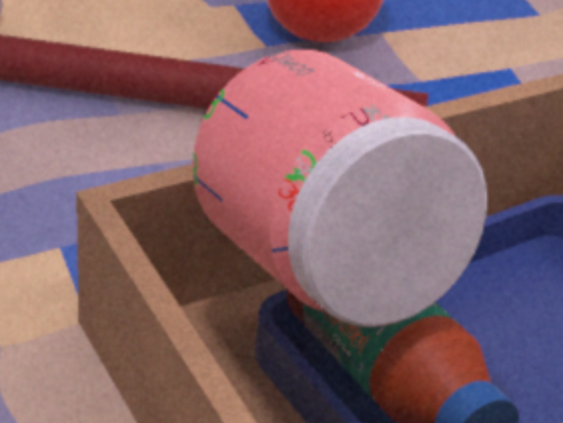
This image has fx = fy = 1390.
In this photo, of the hammer at <47, 65> and the jar at <339, 187>, the one closer to the camera is the jar.
In this photo, of the point at <61, 103> and the point at <183, 227>, the one closer to the camera is the point at <183, 227>.
In this photo, of the point at <269, 71> and the point at <477, 129>, the one closer to the camera is the point at <269, 71>.
The point at <463, 393> has a depth from the camera of 52.9 cm.
The point at <489, 403> sits 52.4 cm from the camera.
